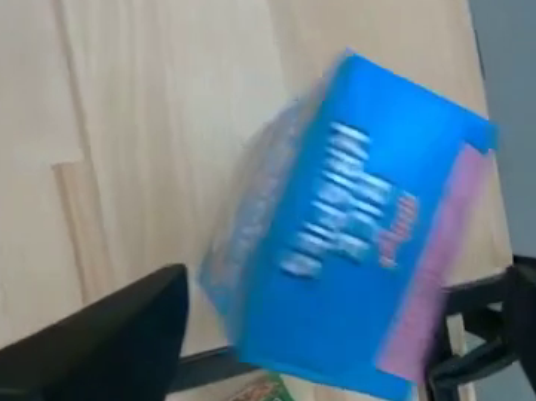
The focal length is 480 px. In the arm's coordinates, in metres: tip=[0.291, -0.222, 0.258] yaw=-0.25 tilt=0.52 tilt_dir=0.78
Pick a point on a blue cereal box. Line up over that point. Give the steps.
Blue cereal box: at (334, 256)
Where the gripper would land: (351, 287)
Offset right in the picture: about -0.008 m
Offset up in the picture: about 0.007 m
Picture right, in the arm's axes = (cos(yaw), sin(yaw)) = (cos(-0.25), sin(-0.25)) = (0.969, -0.247)
Picture up, in the arm's axes = (-sin(yaw), cos(yaw)) = (0.247, 0.969)
Move = offset right * picture right + offset up * picture up = -0.008 * (0.969, -0.247) + 0.007 * (0.247, 0.969) = (-0.006, 0.009) m
New position = tip + move = (0.291, -0.222) + (-0.006, 0.009) = (0.285, -0.213) m
Distance to move = sqrt((-0.006)^2 + 0.009^2) = 0.011 m
Lined up before the move (within 0.02 m)? 0.011 < 0.02, so yes
